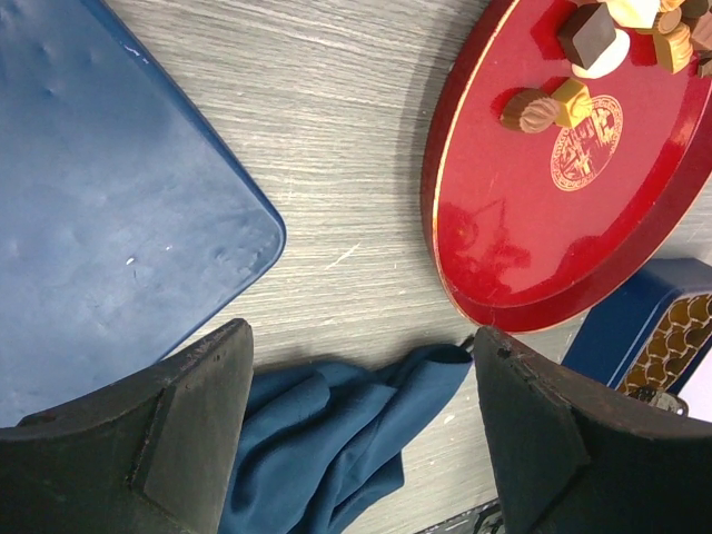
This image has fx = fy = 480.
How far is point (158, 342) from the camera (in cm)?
24.4
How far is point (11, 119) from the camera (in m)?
0.17
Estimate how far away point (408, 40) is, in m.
0.24
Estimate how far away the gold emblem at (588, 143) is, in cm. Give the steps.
True span ≈ 7.0 cm
Edge pixels: (553, 180), (620, 111)
Span in pixels = sqrt((620 - 553)^2 + (180 - 111)^2) = 96 px
Depth = focal length * true span / span in pixels = 480 * 7.0 / 96 = 35.0 cm
